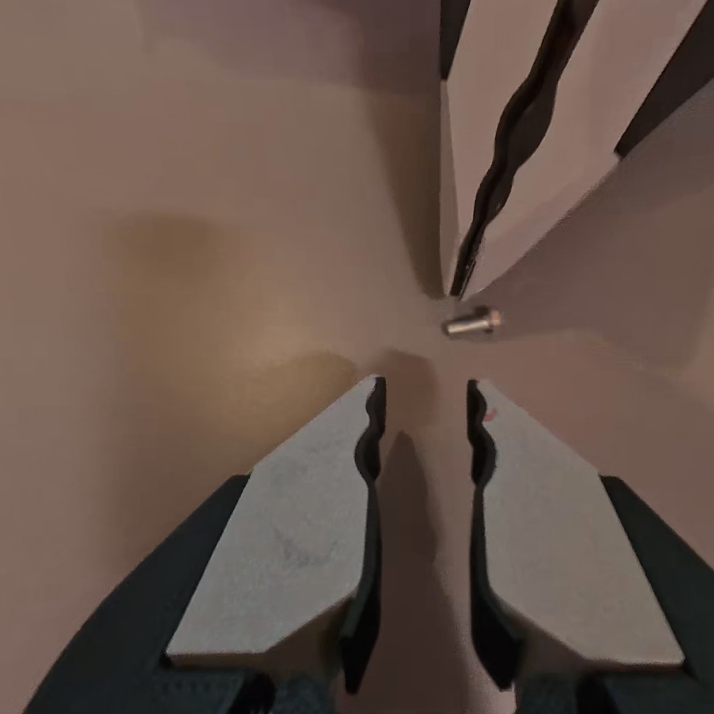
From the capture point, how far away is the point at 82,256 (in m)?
0.21

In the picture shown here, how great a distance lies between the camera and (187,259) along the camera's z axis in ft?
0.69

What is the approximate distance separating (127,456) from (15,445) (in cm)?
3.9

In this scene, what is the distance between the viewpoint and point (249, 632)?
6.4 cm

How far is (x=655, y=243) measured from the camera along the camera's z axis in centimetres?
19.9

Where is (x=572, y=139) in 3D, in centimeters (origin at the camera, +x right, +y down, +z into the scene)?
(6.5, -6.2, 14.3)

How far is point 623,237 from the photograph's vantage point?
0.660 feet

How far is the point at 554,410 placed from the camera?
17.6 centimetres

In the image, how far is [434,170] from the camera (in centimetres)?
22.0

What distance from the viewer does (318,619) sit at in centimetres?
6.5

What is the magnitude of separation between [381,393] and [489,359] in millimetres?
77

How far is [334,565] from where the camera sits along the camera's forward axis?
73 mm

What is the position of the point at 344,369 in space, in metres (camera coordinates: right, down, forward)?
(-0.002, 0.007, 0.189)

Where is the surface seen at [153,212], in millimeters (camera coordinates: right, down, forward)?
(-78, -54, 221)
